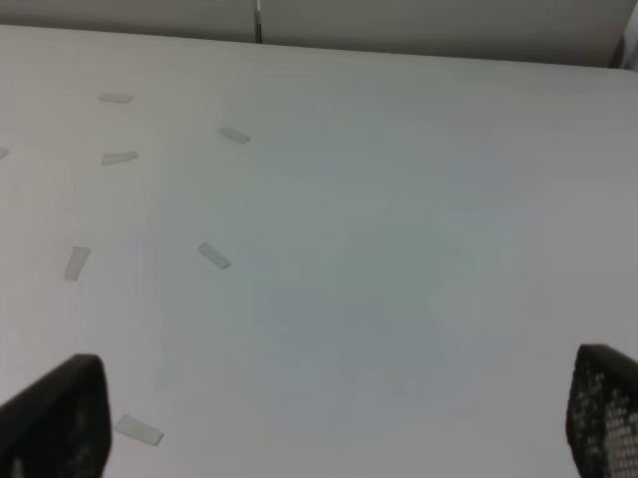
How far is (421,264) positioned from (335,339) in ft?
0.29

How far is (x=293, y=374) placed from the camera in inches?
14.48

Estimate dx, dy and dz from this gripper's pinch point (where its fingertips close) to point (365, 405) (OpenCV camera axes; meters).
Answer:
(0.024, 0.066, 0.235)

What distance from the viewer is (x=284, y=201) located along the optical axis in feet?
1.56

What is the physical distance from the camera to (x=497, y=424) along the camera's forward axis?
1.146 feet

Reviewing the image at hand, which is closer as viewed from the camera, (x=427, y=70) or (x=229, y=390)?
(x=229, y=390)

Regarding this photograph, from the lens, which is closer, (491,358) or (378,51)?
(491,358)

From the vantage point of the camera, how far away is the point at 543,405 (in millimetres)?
358

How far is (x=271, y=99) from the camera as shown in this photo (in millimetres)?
582

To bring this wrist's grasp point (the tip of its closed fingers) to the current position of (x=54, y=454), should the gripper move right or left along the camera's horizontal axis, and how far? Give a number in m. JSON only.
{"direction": "left", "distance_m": 0.047}

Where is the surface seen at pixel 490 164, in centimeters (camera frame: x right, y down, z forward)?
(14.8, -6.6, 51.3)

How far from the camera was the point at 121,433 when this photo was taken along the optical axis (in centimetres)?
34.4

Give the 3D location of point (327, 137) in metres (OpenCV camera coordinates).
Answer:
(0.010, -0.093, 0.537)

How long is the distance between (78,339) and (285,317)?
13.1 cm

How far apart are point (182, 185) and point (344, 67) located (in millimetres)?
237

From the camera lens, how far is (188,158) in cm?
51.2

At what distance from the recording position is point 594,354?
11.3cm

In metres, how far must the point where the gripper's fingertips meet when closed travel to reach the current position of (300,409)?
0.24

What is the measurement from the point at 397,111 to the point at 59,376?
19.79 inches

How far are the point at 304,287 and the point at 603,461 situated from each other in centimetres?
31.4

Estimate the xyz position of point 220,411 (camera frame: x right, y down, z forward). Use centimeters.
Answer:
(-5.6, 9.8, 35.0)

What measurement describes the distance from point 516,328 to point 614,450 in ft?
0.99

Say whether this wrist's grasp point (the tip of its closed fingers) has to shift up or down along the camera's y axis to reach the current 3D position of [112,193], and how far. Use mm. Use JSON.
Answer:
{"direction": "up", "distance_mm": 69}

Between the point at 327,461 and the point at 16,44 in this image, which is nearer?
the point at 327,461

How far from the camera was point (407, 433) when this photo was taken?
1.126 ft
